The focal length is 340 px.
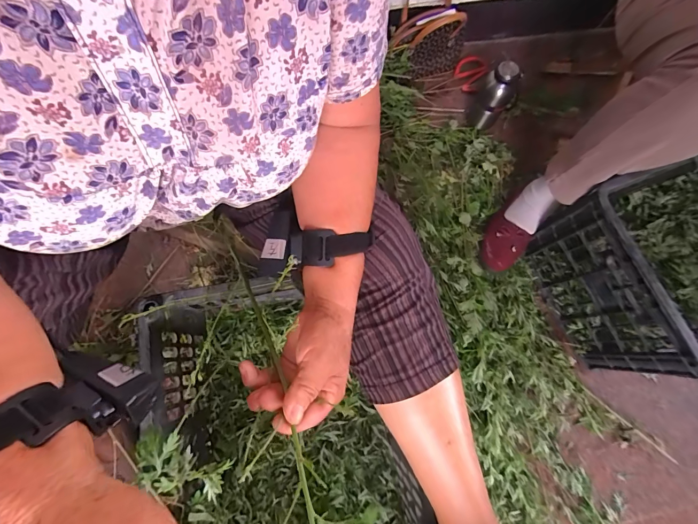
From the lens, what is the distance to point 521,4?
0.95 meters

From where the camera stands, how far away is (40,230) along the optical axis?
0.23m

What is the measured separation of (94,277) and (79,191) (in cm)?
21.8

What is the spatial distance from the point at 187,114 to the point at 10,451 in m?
0.21

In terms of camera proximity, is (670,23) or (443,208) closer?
(670,23)

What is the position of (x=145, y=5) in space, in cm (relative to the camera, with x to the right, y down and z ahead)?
(-9.8, -12.3, 16.4)

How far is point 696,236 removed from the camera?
685mm

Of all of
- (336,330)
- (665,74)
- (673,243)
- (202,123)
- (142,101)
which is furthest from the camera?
(673,243)

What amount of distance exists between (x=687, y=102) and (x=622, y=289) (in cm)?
27.9

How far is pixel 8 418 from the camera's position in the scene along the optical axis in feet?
0.65

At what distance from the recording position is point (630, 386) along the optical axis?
0.71m

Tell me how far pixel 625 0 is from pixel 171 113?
825mm

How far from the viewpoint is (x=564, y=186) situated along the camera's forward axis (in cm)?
61.9

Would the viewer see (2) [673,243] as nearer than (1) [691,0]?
No

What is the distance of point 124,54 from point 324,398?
0.866 ft

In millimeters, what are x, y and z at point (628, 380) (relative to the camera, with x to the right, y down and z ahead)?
(586, 249, 715)

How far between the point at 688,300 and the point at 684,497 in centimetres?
38.4

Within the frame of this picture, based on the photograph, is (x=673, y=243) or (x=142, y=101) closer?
(x=142, y=101)

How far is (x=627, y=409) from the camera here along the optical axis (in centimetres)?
70.1

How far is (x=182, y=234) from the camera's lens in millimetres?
768

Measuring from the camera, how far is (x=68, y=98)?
0.564ft

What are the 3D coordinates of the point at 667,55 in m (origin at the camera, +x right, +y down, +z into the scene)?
(0.441, -0.285, 0.472)

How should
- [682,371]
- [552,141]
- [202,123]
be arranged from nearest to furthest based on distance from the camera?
[202,123]
[682,371]
[552,141]
